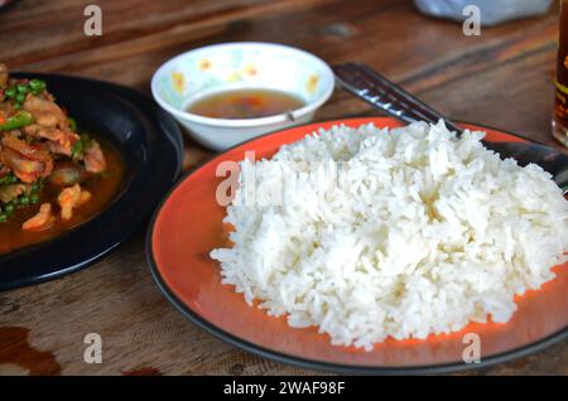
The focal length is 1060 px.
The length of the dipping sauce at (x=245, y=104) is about 0.071 m.
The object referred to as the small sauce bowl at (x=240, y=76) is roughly 0.110 m long.
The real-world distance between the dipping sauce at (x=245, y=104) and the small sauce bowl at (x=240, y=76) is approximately 0.028 m.
